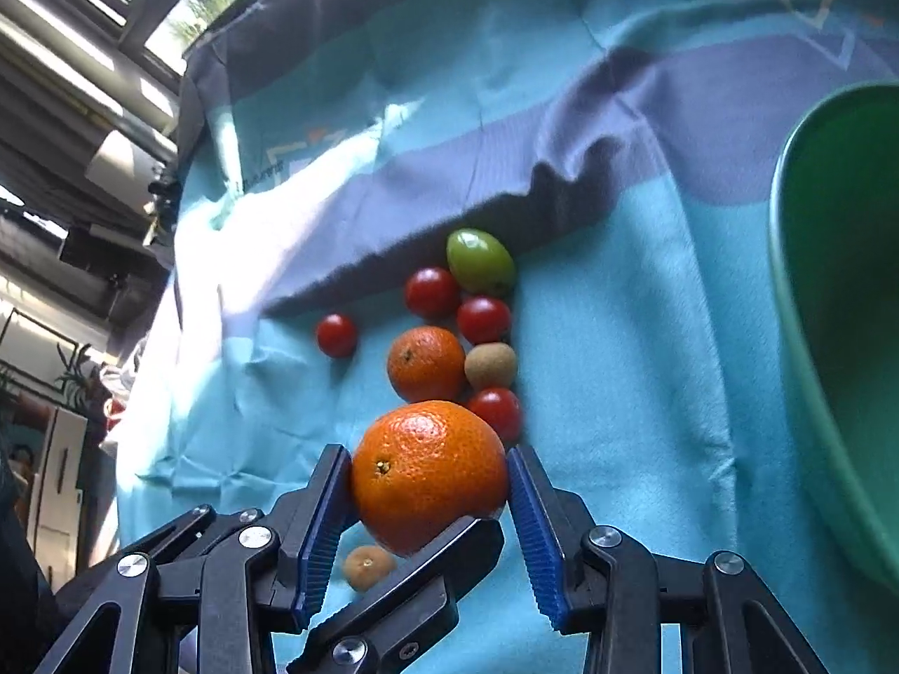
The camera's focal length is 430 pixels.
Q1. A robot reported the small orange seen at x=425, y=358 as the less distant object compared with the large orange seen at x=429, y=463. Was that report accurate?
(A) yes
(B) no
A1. B

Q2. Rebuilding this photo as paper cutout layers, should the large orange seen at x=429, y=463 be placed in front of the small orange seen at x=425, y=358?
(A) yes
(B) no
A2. A

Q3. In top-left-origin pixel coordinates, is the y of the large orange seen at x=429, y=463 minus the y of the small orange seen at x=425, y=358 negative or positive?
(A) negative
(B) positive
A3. B

